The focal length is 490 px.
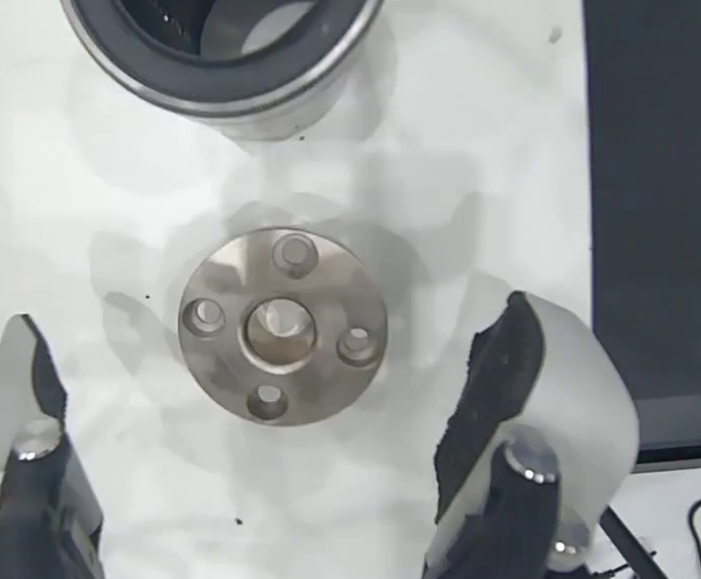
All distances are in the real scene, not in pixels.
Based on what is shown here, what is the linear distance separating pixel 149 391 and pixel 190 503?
0.151 feet

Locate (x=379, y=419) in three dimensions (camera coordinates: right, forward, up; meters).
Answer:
(0.008, 0.161, -0.043)

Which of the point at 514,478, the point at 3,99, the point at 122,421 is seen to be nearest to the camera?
the point at 514,478

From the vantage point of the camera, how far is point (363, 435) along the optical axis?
16.2cm

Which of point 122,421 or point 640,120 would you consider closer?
point 122,421

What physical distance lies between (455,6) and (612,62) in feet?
2.268

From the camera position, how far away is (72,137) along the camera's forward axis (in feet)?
0.440

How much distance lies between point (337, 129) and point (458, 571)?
11.1 centimetres

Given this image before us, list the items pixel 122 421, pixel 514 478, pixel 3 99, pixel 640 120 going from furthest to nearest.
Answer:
pixel 640 120 → pixel 122 421 → pixel 3 99 → pixel 514 478

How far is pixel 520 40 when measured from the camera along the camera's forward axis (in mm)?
135

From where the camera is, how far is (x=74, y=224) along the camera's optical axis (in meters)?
0.140

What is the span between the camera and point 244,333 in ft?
0.399

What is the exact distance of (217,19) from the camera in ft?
0.435

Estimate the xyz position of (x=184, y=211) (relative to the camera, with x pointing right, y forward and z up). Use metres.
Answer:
(-0.051, 0.142, 0.023)

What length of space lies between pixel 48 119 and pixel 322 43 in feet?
0.349

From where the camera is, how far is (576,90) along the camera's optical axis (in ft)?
0.456

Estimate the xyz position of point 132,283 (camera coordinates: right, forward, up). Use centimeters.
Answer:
(-7.0, 14.6, 0.1)

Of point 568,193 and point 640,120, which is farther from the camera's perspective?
point 640,120

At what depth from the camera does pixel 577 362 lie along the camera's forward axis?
0.279ft

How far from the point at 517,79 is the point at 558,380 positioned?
0.089 m

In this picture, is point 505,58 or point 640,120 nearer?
point 505,58

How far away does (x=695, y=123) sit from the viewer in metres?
0.710

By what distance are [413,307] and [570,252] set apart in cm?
4.6
